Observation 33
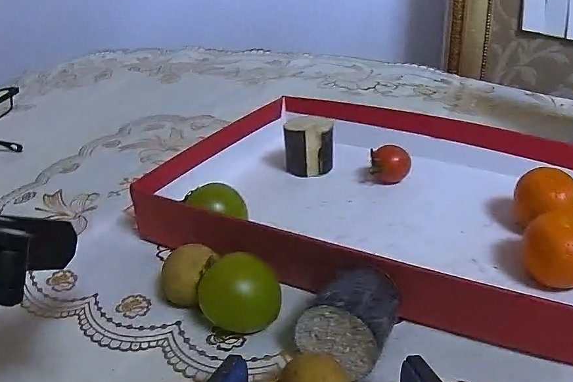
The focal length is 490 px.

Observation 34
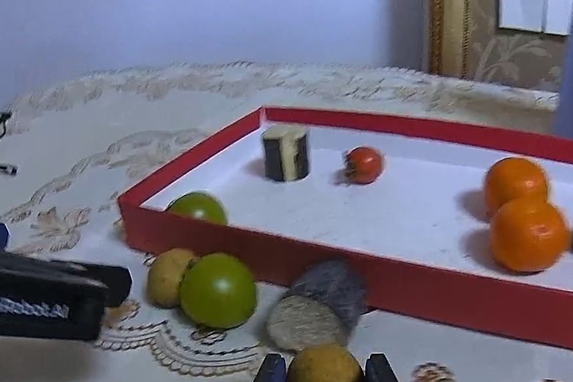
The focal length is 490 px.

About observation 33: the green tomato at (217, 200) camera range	0.255 metres
